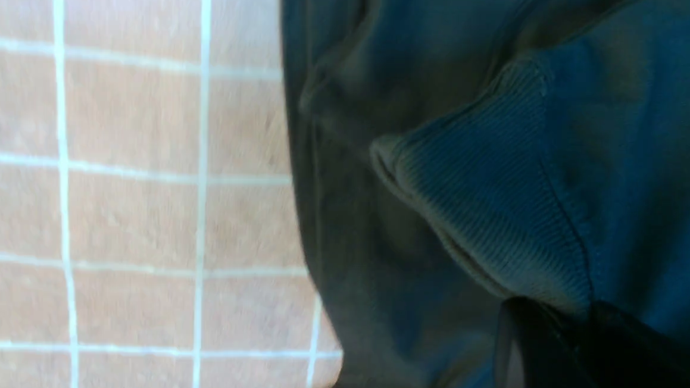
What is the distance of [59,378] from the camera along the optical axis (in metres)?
0.217

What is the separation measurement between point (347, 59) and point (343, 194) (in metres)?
0.048

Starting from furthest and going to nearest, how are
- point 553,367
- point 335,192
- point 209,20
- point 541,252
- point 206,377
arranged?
point 206,377
point 335,192
point 209,20
point 541,252
point 553,367

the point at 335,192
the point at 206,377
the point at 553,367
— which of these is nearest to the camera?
the point at 553,367

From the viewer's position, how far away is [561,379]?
8.7cm

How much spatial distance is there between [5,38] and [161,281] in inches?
3.79

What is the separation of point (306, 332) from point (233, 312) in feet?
0.103

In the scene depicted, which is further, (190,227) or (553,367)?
(190,227)

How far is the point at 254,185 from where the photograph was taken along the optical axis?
196mm

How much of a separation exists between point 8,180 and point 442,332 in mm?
170

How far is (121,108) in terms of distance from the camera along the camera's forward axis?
18.2 centimetres

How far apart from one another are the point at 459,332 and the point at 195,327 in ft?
0.351

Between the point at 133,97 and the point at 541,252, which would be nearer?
the point at 541,252

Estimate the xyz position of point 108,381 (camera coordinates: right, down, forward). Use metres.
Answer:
(-0.097, 0.077, 0.221)

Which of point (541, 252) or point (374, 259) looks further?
point (374, 259)

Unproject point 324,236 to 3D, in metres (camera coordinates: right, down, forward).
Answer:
(-0.008, 0.016, 0.203)

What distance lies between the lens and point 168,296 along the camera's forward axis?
0.209 meters

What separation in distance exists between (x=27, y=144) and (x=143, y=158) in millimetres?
37

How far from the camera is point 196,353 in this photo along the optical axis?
22.0 cm

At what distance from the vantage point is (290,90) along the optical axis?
183 mm

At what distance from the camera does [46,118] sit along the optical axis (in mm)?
181

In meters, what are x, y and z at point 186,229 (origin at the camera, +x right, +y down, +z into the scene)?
(-0.059, 0.013, 0.199)

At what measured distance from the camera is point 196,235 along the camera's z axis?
20.1 centimetres
